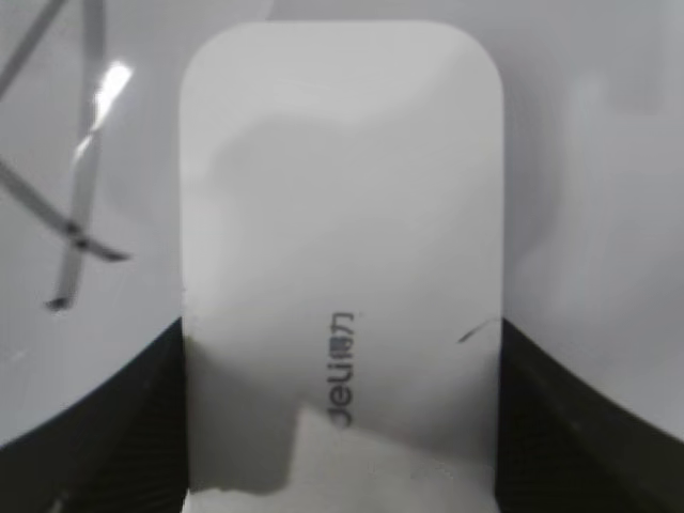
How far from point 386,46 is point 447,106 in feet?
0.05

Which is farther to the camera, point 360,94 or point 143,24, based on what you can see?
point 143,24

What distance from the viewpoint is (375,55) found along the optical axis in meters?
0.10

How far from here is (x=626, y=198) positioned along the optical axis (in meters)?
0.13

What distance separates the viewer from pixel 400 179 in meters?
0.10

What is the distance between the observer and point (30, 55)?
5.21 inches

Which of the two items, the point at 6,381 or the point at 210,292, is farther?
the point at 6,381

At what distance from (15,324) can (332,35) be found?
0.12m

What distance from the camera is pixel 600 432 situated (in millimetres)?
74

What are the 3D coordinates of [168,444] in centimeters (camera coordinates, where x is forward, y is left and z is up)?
(9.1, 3.0, -3.5)

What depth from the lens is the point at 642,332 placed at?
13.1 cm

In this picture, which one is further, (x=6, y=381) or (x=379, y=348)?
(x=6, y=381)

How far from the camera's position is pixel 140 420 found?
7.8 centimetres

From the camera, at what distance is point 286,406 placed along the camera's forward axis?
0.11 m

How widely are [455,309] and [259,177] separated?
1.81 inches

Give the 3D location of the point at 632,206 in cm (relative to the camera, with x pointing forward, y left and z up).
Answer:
(12.7, -6.9, 0.7)

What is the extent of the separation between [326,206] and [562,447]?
0.06m
